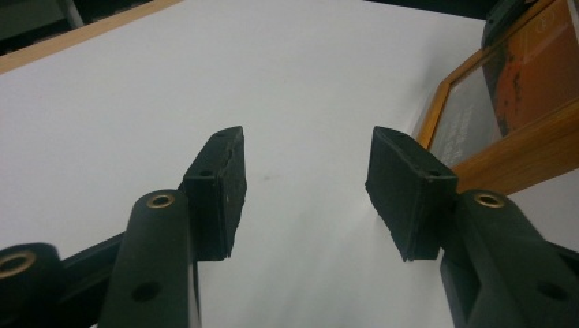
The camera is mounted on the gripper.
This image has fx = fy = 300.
Question: Judging from the image, how far is the surface at (324, 299) from the surface at (38, 204), in centimeters? Reply in plain English.
Answer: The straight-line distance between the surface at (324, 299) and the surface at (38, 204) is 18.6 cm.

Question: Need depth of the surface at (363, 242) from the camera. (Unit: centimeters) Reply in plain English.
Answer: From where the picture was taken, the surface at (363, 242) is about 17.5 cm away.

Question: I want to know how far the surface at (324, 299) is from the camera. (Unit: centimeters) Reply in plain English.
Answer: The estimated depth of the surface at (324, 299) from the camera is 15.1 cm.

Question: How far does the camera sit from the surface at (511, 241), in centimeters? Reply in plain English.
Answer: The surface at (511, 241) has a depth from the camera of 6.1 cm.

Question: Could you estimate how far the surface at (475, 44) is from the camera, in centimeters? Reply in plain English.
Answer: The camera's distance to the surface at (475, 44) comes out to 37.7 cm.

Question: Need depth of the surface at (38, 204) from the camera. (Unit: centimeters) Reply in plain English.
Answer: Measured from the camera, the surface at (38, 204) is 18.7 cm away.

Question: Work out how far the surface at (344, 261) is from the camera's viewpoint. (Unit: centimeters) Reply in plain English.
Answer: The distance between the lens and the surface at (344, 261) is 16.7 cm.

Question: I want to know how far the surface at (156, 246) is from the camera. (Unit: centimeters) Reply in plain English.
Answer: The surface at (156, 246) is at a depth of 6.2 cm.

